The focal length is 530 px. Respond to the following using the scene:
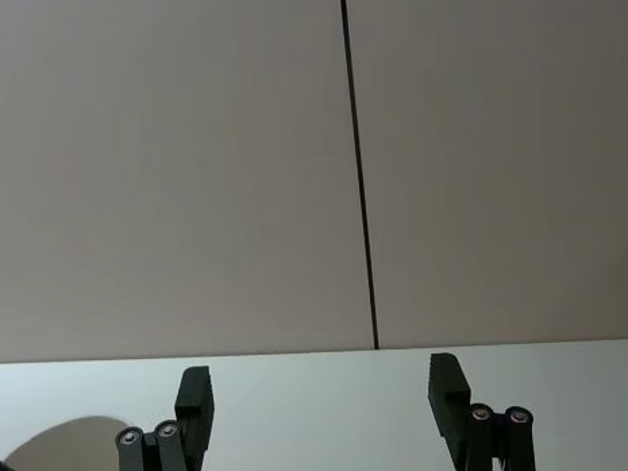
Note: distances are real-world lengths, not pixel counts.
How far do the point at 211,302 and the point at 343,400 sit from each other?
0.166 metres

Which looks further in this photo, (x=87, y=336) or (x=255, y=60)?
(x=87, y=336)

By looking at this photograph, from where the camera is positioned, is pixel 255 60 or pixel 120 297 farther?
pixel 120 297

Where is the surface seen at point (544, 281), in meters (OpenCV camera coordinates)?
(0.214, 0.042, 0.494)

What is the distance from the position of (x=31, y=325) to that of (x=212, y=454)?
0.278 m

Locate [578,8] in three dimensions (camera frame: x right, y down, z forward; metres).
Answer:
(0.193, -0.166, 0.383)

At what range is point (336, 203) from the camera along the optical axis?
1.587ft

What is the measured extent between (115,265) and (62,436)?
237 mm

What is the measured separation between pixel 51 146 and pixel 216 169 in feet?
0.518

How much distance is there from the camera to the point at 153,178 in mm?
493

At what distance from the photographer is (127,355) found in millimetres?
588

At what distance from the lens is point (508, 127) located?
1.421ft

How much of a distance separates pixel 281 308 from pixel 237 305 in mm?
46

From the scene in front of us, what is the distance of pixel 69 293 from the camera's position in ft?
1.841

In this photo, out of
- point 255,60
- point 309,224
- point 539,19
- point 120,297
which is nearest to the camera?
point 539,19

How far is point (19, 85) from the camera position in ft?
1.528

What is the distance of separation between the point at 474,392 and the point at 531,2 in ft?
1.069

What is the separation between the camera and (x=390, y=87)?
0.432 metres

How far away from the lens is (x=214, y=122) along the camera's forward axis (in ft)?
1.519

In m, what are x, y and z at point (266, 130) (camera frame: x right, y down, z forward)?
(-0.041, -0.092, 0.461)

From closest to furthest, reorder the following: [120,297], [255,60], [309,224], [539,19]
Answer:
1. [539,19]
2. [255,60]
3. [309,224]
4. [120,297]

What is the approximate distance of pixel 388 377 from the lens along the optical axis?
511 mm
